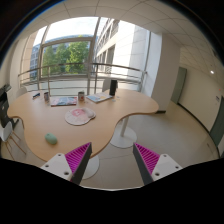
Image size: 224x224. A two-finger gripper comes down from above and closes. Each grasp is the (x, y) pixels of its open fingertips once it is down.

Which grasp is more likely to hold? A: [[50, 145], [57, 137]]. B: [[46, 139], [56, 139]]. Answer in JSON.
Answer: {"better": "A", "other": "too_narrow"}

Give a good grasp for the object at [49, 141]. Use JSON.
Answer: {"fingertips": [[46, 142], [55, 135]]}

